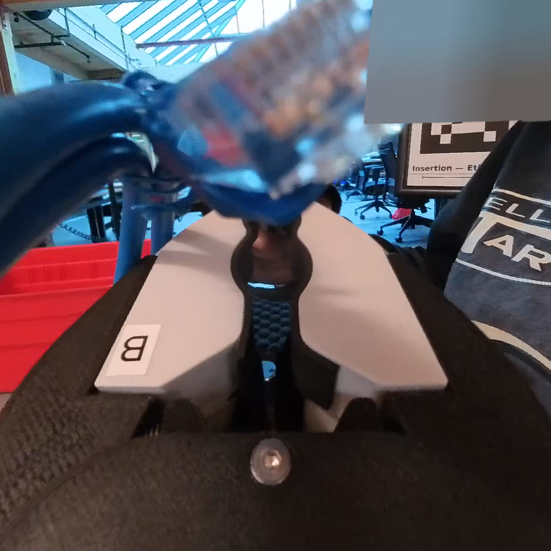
> Please tell me the depth of the spot at (118,354) as seen from the camera. I need it in inches.
2.8 inches.
> What's the z-distance of the spot at (518,419) from the camera, in inches?
2.5 inches.
> Please compare the spot at (70,313) and the spot at (226,363) and say which is nearer to the camera.
The spot at (226,363).
> Based on this photo, what's the distance between the spot at (214,417) and the spot at (226,363), in inches?
7.2 inches.
> Depth to the spot at (214,417), please. I need it in inches.
9.4 inches.
> Between the spot at (274,231) and the spot at (47,133), which is nearer the lens?
The spot at (47,133).
